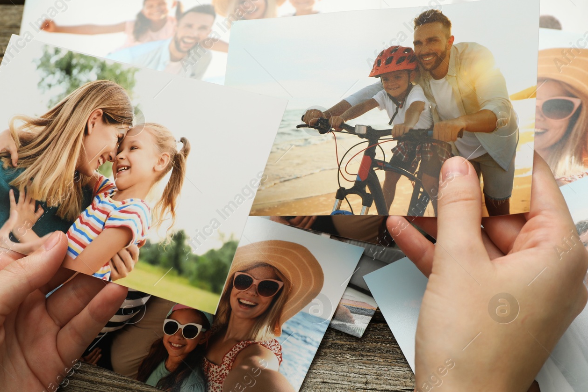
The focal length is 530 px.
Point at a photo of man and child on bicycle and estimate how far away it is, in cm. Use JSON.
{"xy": [397, 109], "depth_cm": 26.0}
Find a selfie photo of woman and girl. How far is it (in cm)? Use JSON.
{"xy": [243, 327], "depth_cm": 28.1}
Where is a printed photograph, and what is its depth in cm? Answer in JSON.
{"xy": [114, 170], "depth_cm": 26.6}
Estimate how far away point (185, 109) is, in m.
0.267
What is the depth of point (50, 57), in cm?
28.2
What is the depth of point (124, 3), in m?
0.343
